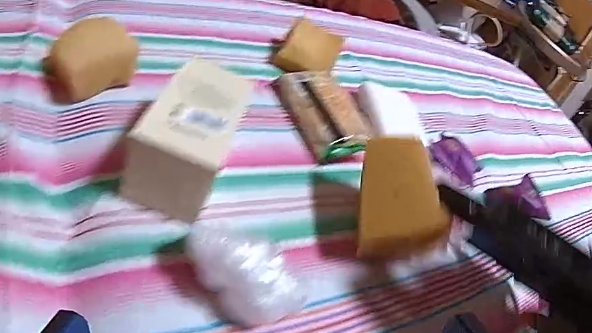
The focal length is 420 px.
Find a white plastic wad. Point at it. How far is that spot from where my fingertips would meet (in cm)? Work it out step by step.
Where the fingertips would meet: pixel (262, 300), depth ~ 13.1 cm
White plastic wad: pixel (247, 273), depth ~ 20.4 cm
Forward = object depth - fingertip depth = 20.4 - 13.1 = 7.3 cm
Right of the fingertips ~ -0.7 cm
Down from the fingertips ~ 0.5 cm
Total distance = sqrt(forward**2 + right**2 + down**2) = sqrt(7.3**2 + (-0.7)**2 + 0.5**2) = 7.4 cm
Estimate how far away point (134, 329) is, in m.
0.196
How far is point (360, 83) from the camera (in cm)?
44.7
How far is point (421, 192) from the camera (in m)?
0.251
